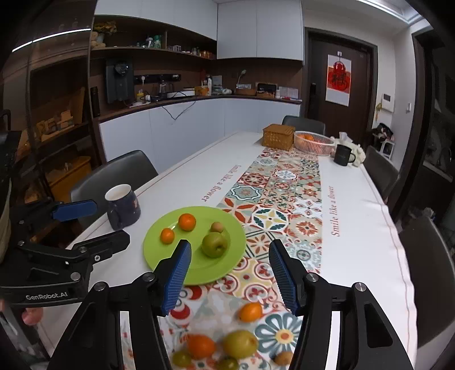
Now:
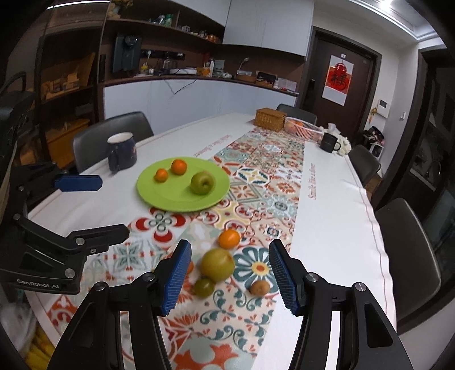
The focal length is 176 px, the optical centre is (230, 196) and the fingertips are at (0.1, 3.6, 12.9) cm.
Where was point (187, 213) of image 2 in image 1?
[203, 284]
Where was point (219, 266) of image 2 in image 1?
[243, 350]
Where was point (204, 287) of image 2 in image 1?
[229, 367]
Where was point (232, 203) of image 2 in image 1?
[250, 262]
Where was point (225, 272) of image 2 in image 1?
[249, 353]
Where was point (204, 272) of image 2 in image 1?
[228, 353]
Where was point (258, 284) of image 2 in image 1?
[283, 357]
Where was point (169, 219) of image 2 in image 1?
[184, 291]
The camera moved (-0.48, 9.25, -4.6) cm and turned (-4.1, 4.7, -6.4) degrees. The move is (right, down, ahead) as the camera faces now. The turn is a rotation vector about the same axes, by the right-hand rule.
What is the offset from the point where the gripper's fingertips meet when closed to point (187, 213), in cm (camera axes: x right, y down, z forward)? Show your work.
In image 1: (203, 284)
Lens distortion: too large to triangulate
Depth ~ 34.1 cm
Right of the camera = (x - centre x) * depth / focal length = (187 - 230) * 34.1 / 176 = -8.3 cm
Down from the camera = (y - centre y) * depth / focal length = (213 - 196) * 34.1 / 176 = 3.3 cm
From the fingertips = (right, down, depth) - fingertips = (-8.3, 3.3, 34.1) - (0.1, 3.6, 12.9) = (-8.4, -0.3, 21.2) cm
Would closing now pinch that exact spot? no
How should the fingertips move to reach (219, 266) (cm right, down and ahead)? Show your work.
In image 1: (243, 350)
Lens distortion: too large to triangulate
Depth ~ 21.8 cm
Right of the camera ~ -1.3 cm
Down from the camera ~ 9.3 cm
From the fingertips = (right, down, depth) - fingertips = (-1.3, 9.3, 21.8) - (0.1, 3.6, 12.9) = (-1.4, 5.7, 8.9) cm
Would closing now pinch that exact spot? no
